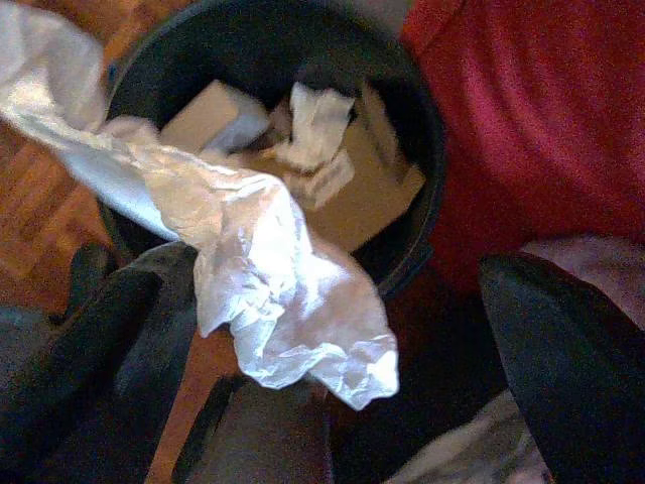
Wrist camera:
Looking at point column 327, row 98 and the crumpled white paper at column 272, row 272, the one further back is point column 327, row 98.
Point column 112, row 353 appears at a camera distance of 60 millimeters.
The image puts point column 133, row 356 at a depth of 64 millimeters.
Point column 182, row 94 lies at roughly 402 millimeters from the camera.
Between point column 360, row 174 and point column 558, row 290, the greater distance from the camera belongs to point column 360, row 174.
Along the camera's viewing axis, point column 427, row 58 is 312 millimeters out.
